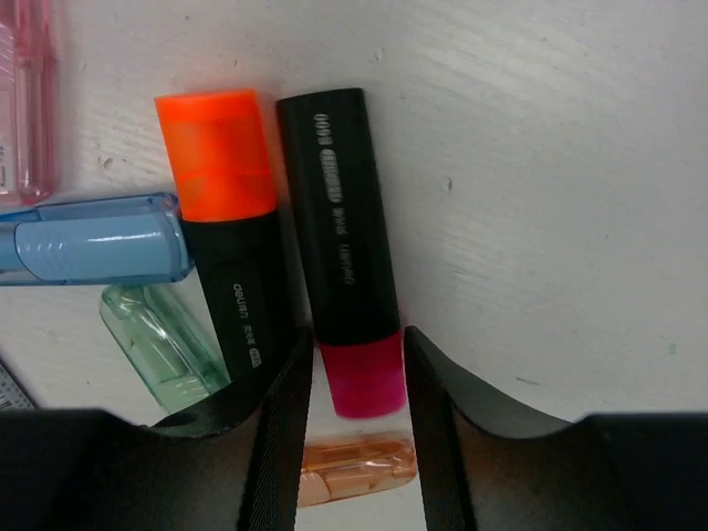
Q: How far is the point at (287, 133) from me, looking through this camera?
A: around 11.4 cm
Q: Check if the orange-capped black highlighter @ (227, 221) is closer to camera than the point at (691, 361). (Y/N)
A: Y
Q: How far does the camera sit from the point at (254, 137)?
A: around 11.5 cm
Q: I want to know how far the point at (575, 174) is from the camera.
A: around 12.9 cm
Q: Say the depth of the point at (114, 146).
A: around 12.6 cm
